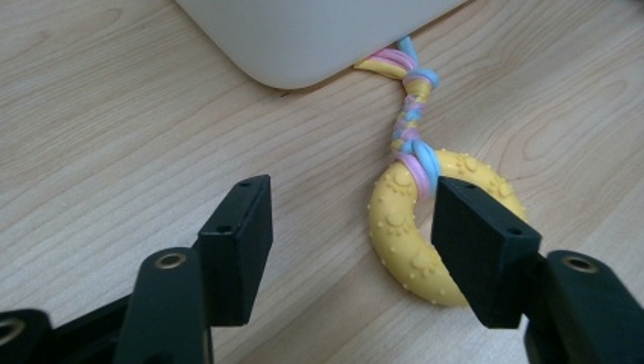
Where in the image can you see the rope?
(410, 114)

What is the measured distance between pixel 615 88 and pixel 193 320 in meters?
0.276

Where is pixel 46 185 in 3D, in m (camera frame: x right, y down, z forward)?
(-0.127, 0.002, 0.151)

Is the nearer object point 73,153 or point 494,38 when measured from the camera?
point 73,153

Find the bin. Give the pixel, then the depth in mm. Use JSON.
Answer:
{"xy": [304, 38], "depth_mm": 145}

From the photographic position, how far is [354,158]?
171mm

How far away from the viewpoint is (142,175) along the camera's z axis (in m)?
0.157

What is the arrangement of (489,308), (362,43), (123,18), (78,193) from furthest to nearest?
(123,18) → (362,43) → (78,193) → (489,308)

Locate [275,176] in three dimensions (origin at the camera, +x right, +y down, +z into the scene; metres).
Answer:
(-0.023, -0.003, 0.162)

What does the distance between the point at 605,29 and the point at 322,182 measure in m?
0.247

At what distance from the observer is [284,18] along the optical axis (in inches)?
5.23

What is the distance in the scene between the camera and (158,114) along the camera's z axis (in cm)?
17.3

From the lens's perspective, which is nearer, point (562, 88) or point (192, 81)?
point (192, 81)

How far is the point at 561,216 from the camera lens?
0.543ft

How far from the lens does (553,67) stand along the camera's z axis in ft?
0.708

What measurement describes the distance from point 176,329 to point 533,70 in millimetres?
247

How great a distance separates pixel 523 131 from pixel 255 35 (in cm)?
15.5

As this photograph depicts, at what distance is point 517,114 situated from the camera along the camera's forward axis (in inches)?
7.64

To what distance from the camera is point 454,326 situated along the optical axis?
5.44 inches
